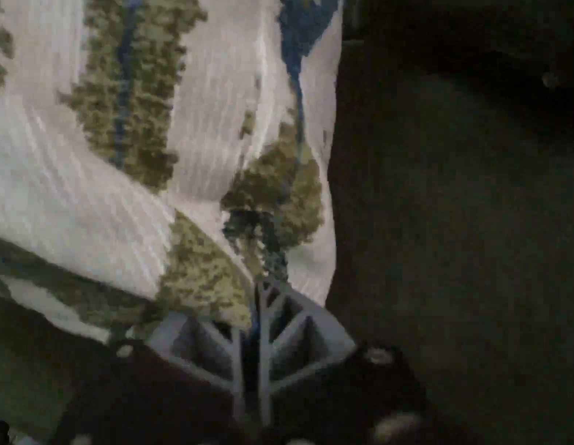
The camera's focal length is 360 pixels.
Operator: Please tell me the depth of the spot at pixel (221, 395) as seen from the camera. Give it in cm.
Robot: 6.9 centimetres
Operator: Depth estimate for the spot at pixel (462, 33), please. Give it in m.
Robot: 0.194 metres
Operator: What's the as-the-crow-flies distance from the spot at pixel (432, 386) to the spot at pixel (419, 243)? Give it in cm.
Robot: 5.8 centimetres
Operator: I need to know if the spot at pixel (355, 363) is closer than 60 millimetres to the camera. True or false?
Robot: false
